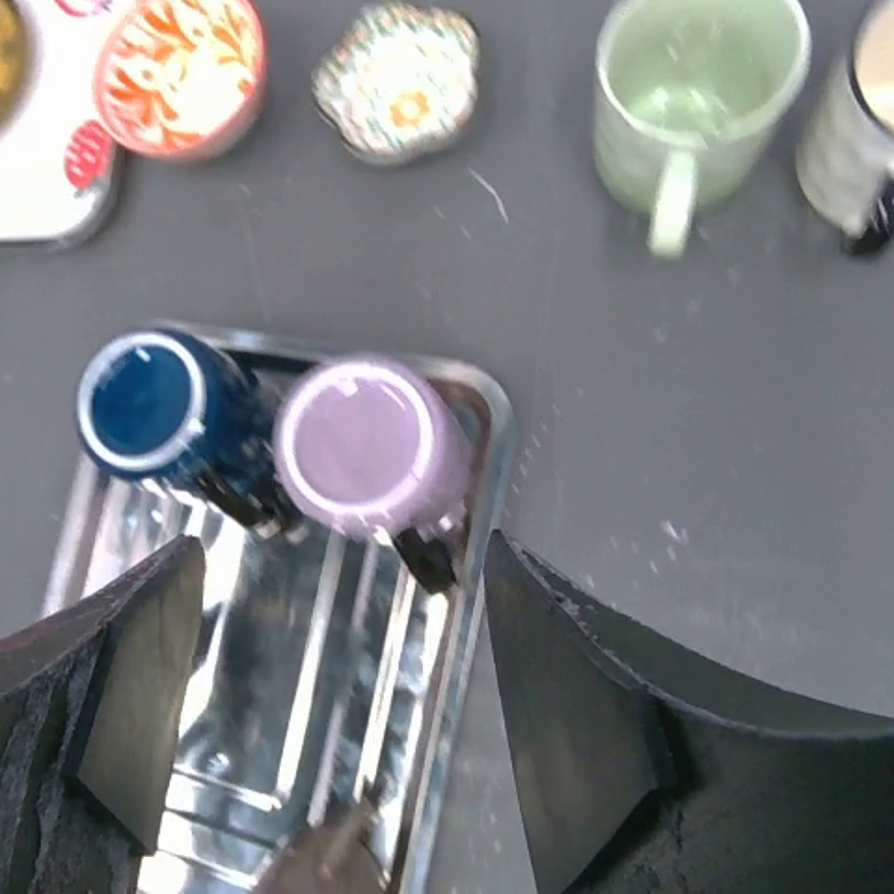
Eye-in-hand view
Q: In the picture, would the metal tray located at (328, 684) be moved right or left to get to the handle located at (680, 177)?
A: right
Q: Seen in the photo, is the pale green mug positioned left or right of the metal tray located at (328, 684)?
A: right
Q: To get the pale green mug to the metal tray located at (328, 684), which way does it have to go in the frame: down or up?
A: down
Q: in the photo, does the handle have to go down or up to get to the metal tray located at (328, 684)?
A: down
